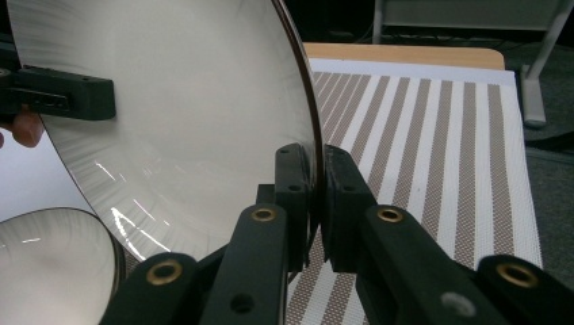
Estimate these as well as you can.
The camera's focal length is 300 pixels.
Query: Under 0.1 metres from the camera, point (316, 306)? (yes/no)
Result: no
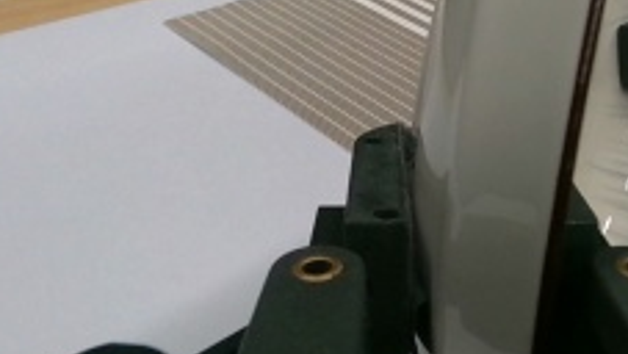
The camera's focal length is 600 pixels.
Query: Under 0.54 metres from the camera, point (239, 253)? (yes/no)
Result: yes
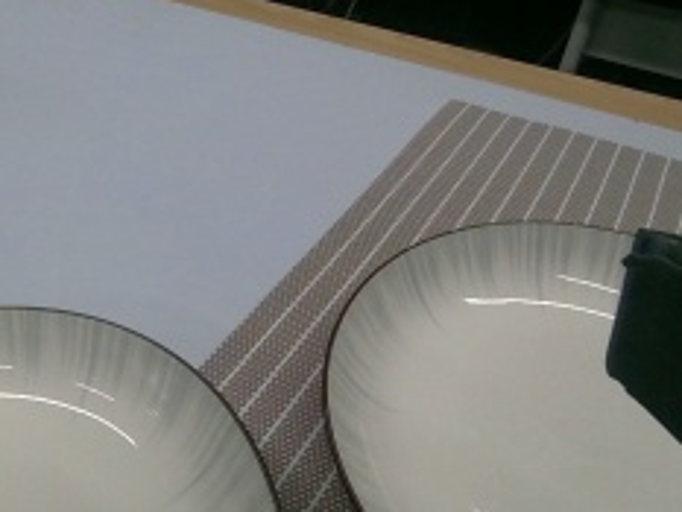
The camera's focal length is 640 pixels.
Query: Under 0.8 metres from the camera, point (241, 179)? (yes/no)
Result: yes
